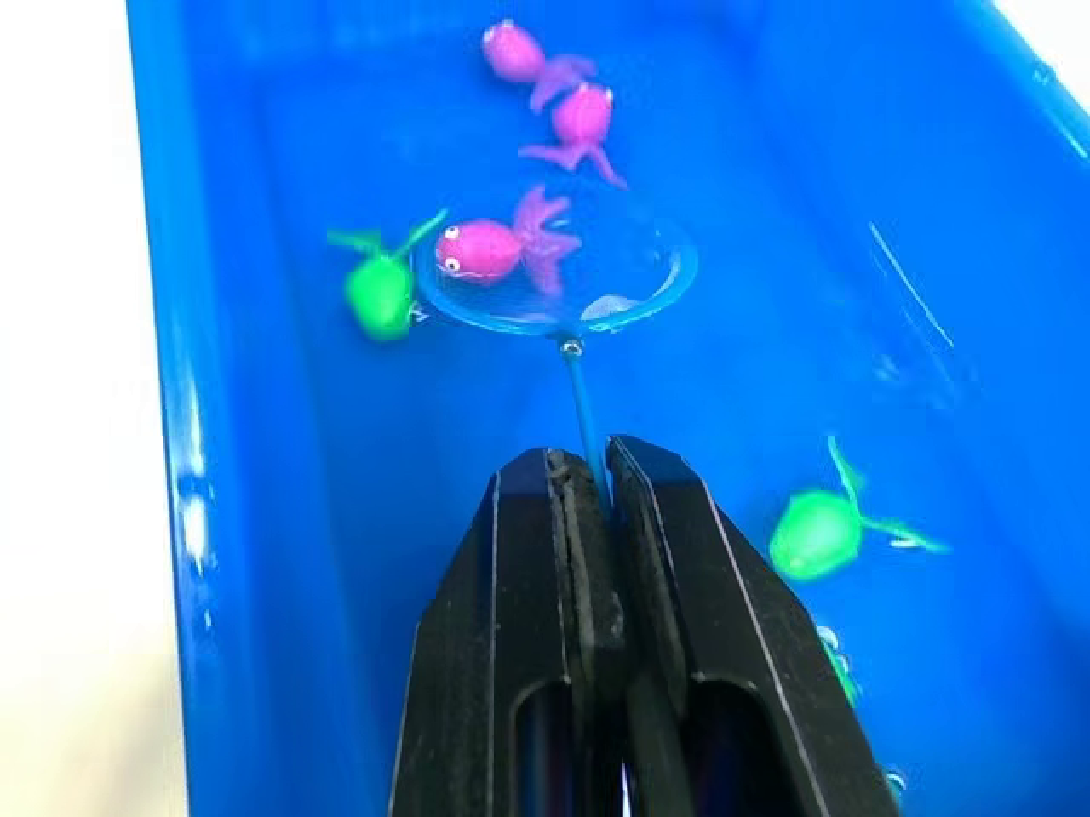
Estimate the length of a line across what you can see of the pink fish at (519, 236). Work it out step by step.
Real span ≈ 3.7 cm
Edge pixels: (453, 226), (579, 246)
Span in the image = √((579 − 453)² + (246 − 226)²) = 128 px
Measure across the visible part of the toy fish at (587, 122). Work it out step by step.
Real span ≈ 2.7 cm
Edge pixels: (572, 168), (599, 86)
Span in the image = √((599 − 572)² + (168 − 86)²) = 86 px
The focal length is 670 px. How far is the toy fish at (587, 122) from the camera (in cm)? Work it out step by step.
Distance from the camera = focal length × real span / span in the image = 670 × 2.7 / 86 = 21.0 cm
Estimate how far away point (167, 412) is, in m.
0.100
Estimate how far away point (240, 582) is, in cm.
10.0
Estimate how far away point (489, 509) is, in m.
0.072
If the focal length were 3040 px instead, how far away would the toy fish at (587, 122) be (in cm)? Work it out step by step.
Distance from the camera = focal length × real span / span in the image = 3040 × 2.7 / 86 = 95.4 cm
